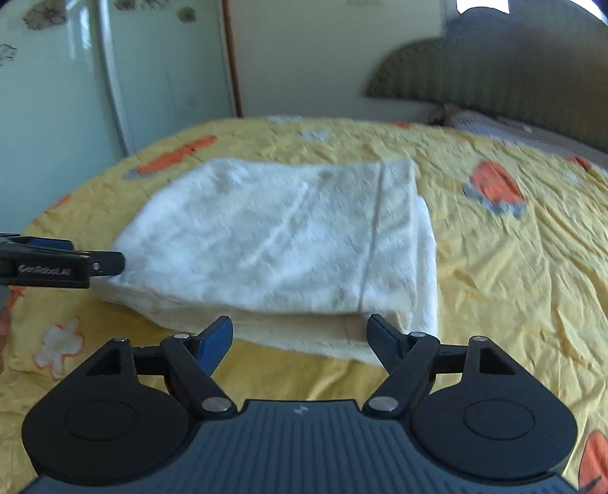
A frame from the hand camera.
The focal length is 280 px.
the surface at 238,26 vs the surface at 526,367 farther	surface at 238,26
range to the surface at 293,321 (centimeters)	16.4
d_depth(the surface at 496,129, the bedspread at 505,274) (centimeters)	53.4
